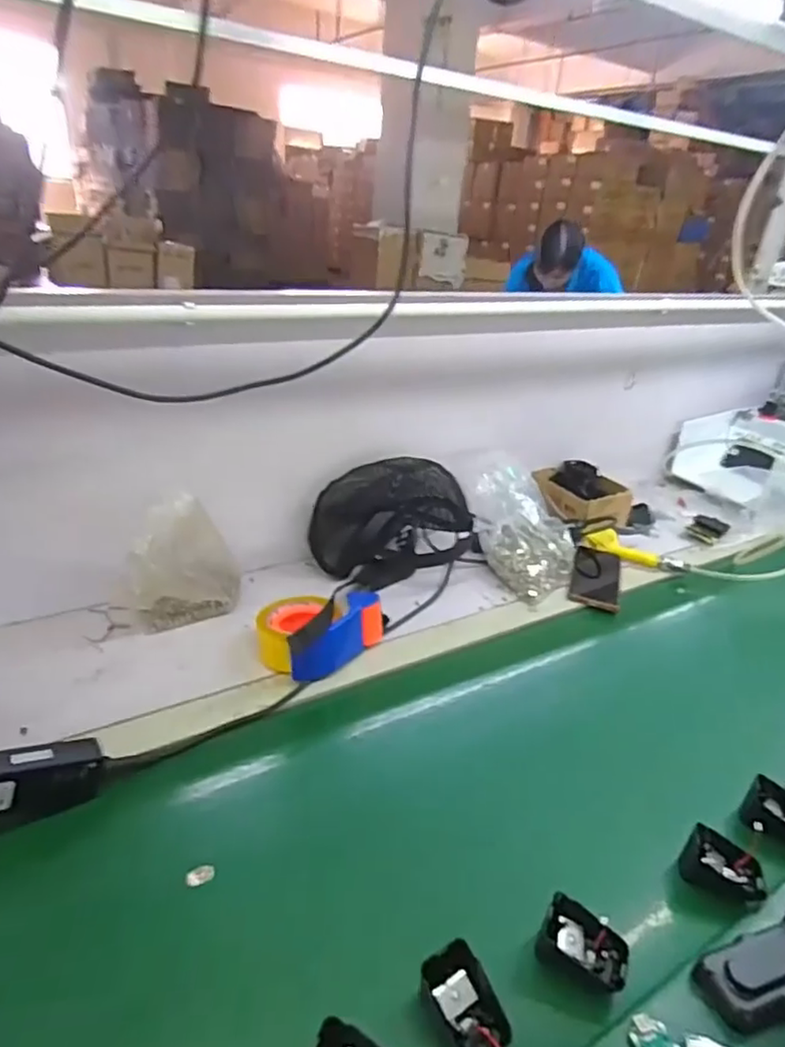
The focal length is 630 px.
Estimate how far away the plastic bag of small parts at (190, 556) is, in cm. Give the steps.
Opposite edges: (183, 496), (183, 625)
True span ≈ 16.3 cm
Span in the image = 625 − 496 = 129 px
Depth = focal length × true span ÷ span in the image = 630 × 16.3 ÷ 129 = 79.6 cm
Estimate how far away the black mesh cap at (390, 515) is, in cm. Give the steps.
Opposite edges: (309, 522), (473, 522)
True span ≈ 25.0 cm
Span in the image = 473 − 309 = 164 px
Depth = focal length × true span ÷ span in the image = 630 × 25.0 ÷ 164 = 96.0 cm
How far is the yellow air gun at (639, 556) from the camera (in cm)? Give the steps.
Opposite edges: (586, 533), (683, 570)
True span ≈ 17.7 cm
Span in the image = √((683 − 586)² + (570 − 533)²) = 104 px
Depth = focal length × true span ÷ span in the image = 630 × 17.7 ÷ 104 = 107.2 cm
